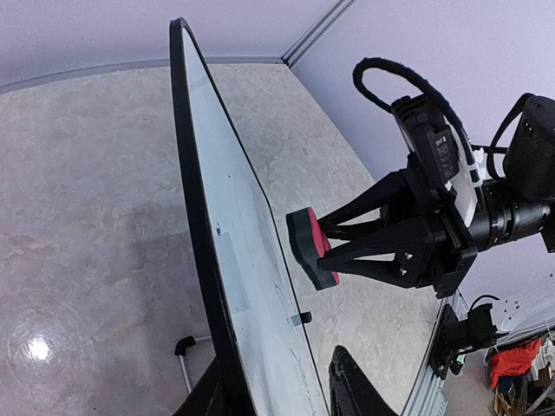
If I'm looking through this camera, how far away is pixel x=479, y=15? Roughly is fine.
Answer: 18 inches
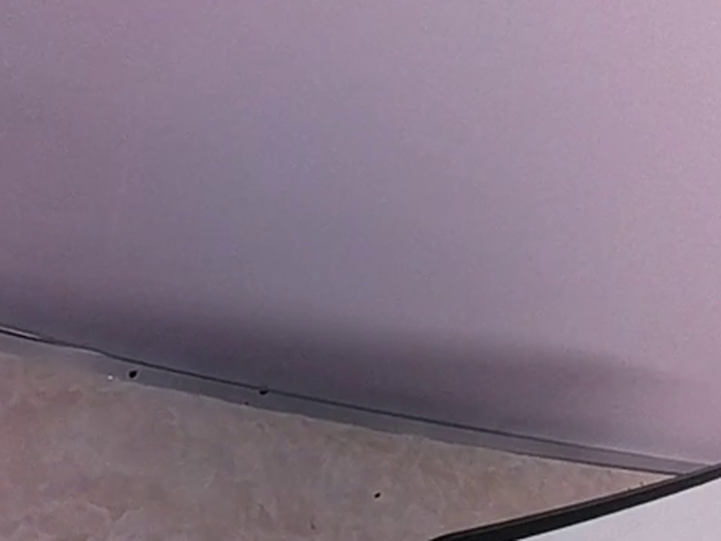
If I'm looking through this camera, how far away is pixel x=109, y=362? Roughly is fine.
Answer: 18 inches
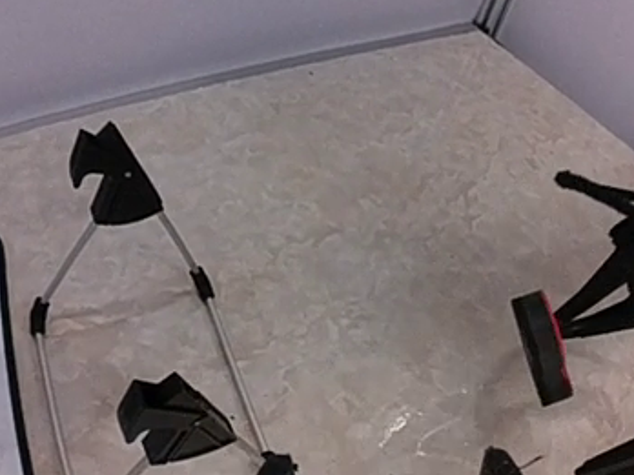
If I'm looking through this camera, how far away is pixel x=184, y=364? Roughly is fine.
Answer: 16 inches
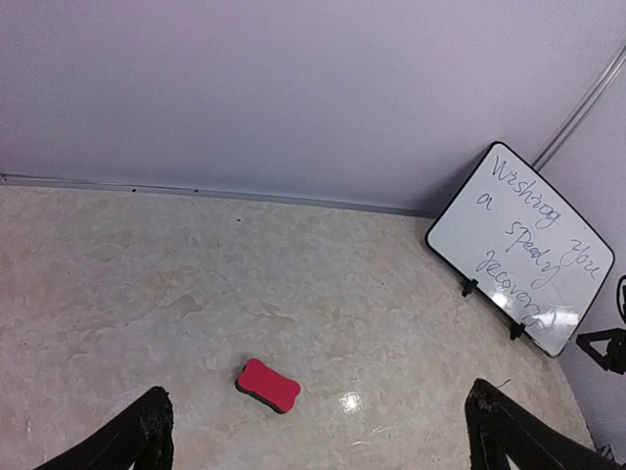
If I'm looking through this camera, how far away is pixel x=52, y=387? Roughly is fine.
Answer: 10 inches
